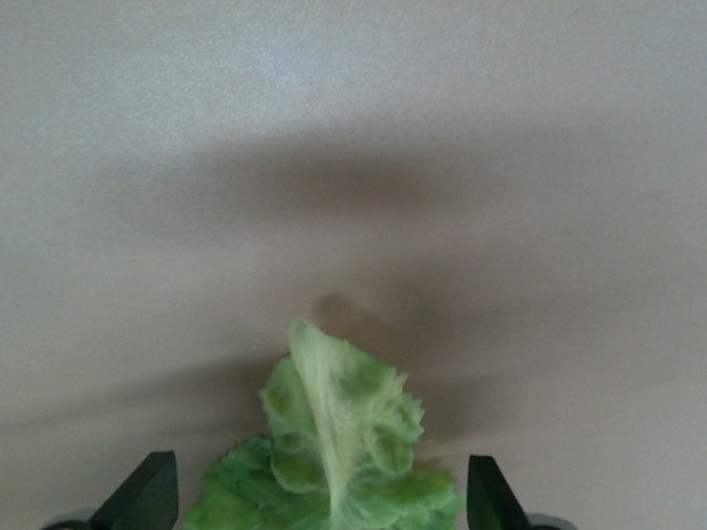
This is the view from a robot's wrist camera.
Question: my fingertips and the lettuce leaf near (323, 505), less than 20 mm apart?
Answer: No.

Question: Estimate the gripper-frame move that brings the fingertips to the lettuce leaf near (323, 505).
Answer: Left by 3 mm, down by 33 mm and forward by 34 mm.

